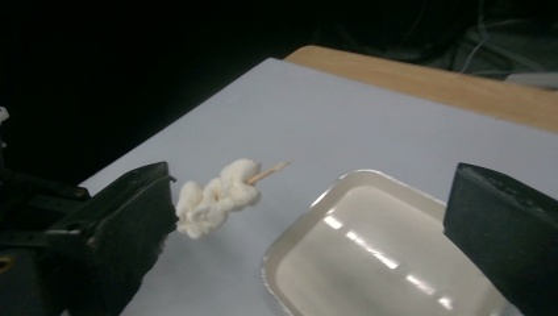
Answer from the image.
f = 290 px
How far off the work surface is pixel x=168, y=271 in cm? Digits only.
0.0
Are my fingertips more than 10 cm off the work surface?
yes
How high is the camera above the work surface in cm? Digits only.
24.0
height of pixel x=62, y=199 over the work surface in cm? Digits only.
12.8
